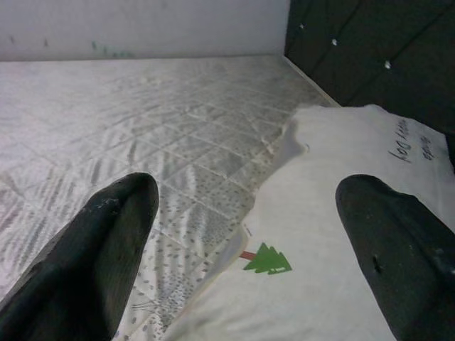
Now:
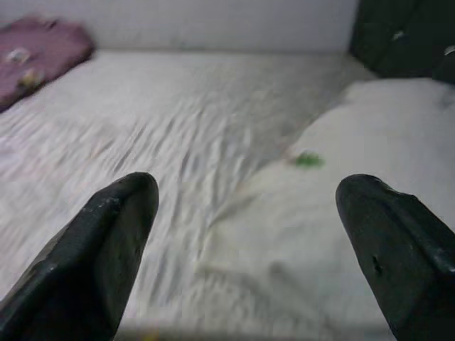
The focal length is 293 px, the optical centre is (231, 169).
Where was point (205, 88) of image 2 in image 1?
[134, 110]
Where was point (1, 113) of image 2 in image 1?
out of view
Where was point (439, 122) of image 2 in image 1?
[404, 179]
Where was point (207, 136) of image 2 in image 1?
hidden
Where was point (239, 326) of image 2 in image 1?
out of view
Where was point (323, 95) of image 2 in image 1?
[267, 110]
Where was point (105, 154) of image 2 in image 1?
[9, 229]
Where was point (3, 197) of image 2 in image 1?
out of view
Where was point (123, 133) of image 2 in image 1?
[33, 191]
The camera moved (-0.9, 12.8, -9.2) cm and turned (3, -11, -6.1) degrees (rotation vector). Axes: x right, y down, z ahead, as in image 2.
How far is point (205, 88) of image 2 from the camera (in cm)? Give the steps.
Match in image 1: (134, 110)
Lens distortion: small
Without the rotation = (134, 110) rotated by (-3, 11, 6.1) degrees = (199, 121)
Shift in y = 121 - 88 = 33 px
Pixels from centre = 121 - 169 = -48 px
Depth = (focal length × move down - pixels from centre × move ahead) / shift = (293 × 12.8 - (-48) × (-9.2)) / 33 = (3750.4 - 441.6) / 33 = 3308.8 / 33 = 100.3 cm
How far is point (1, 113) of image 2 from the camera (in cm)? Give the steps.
Match in image 1: out of view, so can't triangulate
Estimated depth ≈ 82.8 cm
